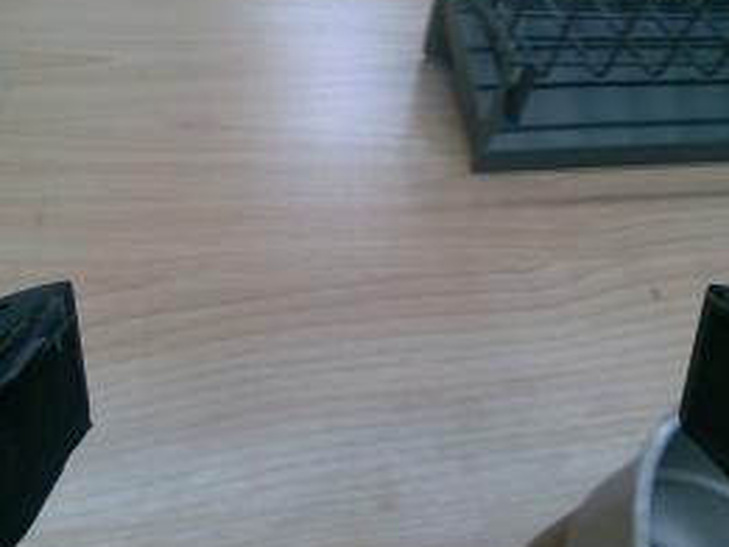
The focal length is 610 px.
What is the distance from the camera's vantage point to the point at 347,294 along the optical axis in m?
0.234

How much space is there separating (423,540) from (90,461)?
0.105m

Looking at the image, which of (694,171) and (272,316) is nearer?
(272,316)

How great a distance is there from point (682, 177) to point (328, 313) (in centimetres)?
19.7

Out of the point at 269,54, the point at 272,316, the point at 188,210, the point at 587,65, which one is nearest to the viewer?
the point at 272,316

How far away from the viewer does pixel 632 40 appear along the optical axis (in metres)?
0.316

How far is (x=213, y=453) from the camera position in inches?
7.41

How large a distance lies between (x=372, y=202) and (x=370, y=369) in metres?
0.083

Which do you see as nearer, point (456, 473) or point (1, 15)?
point (456, 473)

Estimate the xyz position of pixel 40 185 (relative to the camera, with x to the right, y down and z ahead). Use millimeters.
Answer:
(-136, -37, 246)

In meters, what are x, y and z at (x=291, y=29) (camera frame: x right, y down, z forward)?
(-0.041, -0.137, 0.342)

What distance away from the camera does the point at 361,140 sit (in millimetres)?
291

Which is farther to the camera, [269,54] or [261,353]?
[269,54]

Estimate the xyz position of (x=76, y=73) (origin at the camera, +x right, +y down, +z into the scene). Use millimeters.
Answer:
(-143, -99, 293)

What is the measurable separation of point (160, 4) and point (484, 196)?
21.7 cm

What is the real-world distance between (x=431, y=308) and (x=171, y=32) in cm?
21.5

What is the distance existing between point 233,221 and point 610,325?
0.156 meters

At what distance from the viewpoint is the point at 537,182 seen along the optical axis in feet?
0.952

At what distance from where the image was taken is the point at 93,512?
172mm

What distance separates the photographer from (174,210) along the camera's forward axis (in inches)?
9.76

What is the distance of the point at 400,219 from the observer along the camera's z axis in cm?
26.3

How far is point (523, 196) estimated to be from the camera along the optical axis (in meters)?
0.283

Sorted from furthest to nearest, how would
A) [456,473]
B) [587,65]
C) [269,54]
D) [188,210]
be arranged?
[269,54]
[587,65]
[188,210]
[456,473]
